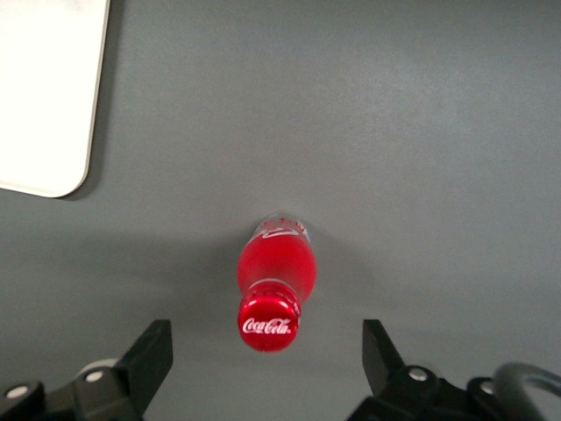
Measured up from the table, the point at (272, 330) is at 0.186 m.
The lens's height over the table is 0.312 m.
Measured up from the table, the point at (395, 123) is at 0.000 m.
